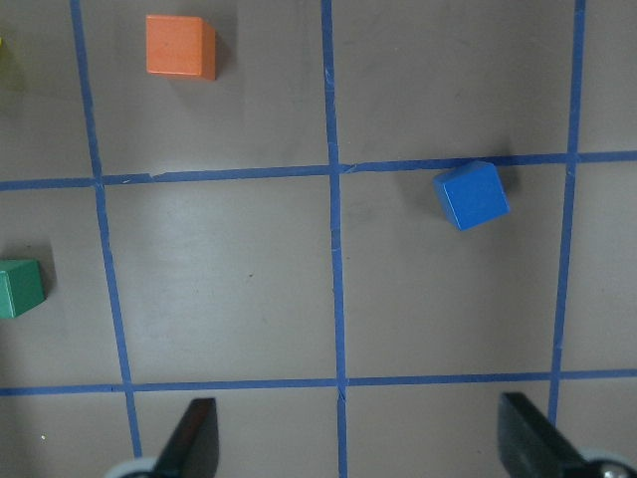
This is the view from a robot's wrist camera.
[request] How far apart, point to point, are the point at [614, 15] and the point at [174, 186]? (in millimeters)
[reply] That's roughly 456 mm.
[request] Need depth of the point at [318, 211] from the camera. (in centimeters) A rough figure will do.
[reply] 48 cm.
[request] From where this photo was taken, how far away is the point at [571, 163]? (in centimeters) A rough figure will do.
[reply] The camera is 46 cm from the point at [571, 163].
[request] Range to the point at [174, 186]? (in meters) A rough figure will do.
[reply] It's roughly 0.48 m from the lens.
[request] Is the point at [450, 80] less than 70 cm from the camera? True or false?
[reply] True
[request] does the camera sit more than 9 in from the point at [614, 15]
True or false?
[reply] True
